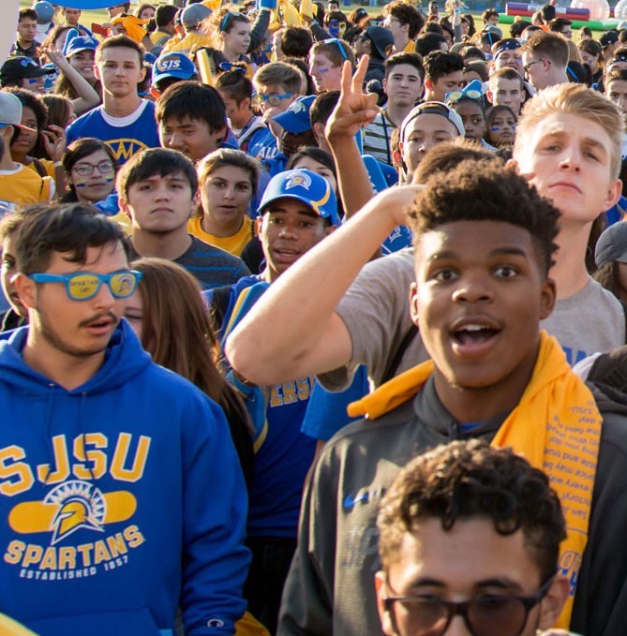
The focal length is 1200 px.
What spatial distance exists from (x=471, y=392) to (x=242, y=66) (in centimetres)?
712

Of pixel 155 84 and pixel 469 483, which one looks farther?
pixel 155 84

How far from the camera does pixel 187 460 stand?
2.80 meters

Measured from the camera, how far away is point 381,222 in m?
2.26

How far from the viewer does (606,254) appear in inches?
153

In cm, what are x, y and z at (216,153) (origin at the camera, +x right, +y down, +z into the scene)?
(-39, -66, 479)

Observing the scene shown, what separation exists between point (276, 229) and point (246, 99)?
3.77 m

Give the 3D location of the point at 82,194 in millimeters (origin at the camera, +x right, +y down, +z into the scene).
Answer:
(-1069, -574, 5537)

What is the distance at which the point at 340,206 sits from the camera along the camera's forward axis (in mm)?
5329

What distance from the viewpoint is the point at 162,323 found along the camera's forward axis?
3326 mm

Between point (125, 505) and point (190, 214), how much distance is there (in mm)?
2092

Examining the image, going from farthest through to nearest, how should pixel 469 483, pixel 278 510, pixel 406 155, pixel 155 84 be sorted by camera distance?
pixel 155 84
pixel 406 155
pixel 278 510
pixel 469 483

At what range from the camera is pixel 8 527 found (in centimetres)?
260

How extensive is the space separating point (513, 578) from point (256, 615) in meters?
1.77

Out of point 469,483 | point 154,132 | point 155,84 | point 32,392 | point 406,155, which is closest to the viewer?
point 469,483

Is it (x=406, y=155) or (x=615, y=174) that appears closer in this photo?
(x=615, y=174)

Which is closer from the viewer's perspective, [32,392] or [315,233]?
[32,392]

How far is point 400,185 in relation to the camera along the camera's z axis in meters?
2.38

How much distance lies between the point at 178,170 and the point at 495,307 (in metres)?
2.52

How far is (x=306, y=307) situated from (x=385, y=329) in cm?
28

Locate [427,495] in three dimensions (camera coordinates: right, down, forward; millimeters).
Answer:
(160, 250, 1700)

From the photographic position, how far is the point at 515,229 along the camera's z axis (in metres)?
2.04

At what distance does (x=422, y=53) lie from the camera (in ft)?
32.8
